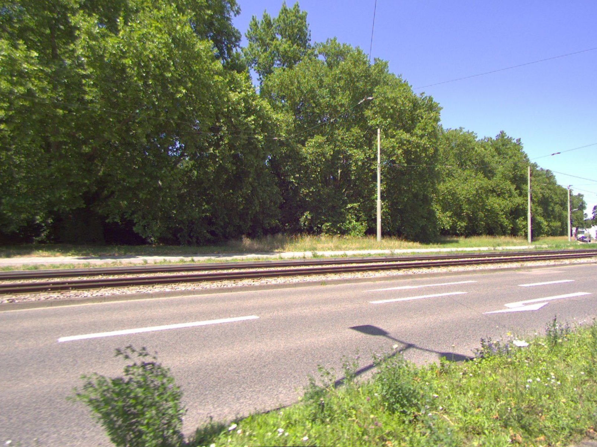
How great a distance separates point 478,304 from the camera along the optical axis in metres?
7.85

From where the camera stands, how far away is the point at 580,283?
11.4 meters

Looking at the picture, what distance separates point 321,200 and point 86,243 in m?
21.6

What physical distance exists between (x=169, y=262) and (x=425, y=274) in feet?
34.7

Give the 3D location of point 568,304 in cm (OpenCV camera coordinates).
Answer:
(573, 165, 785)

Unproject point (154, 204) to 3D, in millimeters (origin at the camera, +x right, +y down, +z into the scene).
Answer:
(-9528, -1217, 24158)

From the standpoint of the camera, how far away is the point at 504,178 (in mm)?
68762

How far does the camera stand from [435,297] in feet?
28.2

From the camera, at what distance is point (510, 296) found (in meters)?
8.93

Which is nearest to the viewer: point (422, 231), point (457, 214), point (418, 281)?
point (418, 281)

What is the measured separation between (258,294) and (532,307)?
6056 millimetres

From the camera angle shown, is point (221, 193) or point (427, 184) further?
point (427, 184)

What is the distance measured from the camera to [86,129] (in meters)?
18.4

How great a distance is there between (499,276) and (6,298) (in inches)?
573

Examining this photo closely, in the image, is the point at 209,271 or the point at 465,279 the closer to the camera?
the point at 465,279

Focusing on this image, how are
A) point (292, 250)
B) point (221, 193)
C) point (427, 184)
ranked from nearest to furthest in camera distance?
point (292, 250), point (221, 193), point (427, 184)

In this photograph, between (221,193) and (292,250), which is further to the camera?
(221,193)

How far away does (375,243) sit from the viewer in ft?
98.2

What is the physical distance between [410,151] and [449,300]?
2868 centimetres

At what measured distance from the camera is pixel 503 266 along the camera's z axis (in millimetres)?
16946

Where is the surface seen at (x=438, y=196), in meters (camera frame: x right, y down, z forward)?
(19.64, -3.61, 51.77)

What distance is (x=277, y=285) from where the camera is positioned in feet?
34.6

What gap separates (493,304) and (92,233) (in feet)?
79.0
